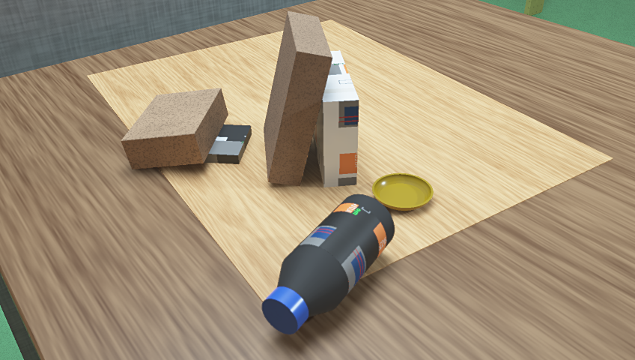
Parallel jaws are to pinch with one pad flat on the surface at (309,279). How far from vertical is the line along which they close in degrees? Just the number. 36
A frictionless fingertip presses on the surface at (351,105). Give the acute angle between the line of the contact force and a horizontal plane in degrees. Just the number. 0
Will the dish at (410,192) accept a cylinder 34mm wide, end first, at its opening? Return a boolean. True
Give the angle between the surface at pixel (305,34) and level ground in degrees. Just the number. 14
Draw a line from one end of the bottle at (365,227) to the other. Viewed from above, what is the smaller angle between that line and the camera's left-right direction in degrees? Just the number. 57
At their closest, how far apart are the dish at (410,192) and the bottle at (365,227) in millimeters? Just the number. 49
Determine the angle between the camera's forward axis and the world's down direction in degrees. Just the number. 56
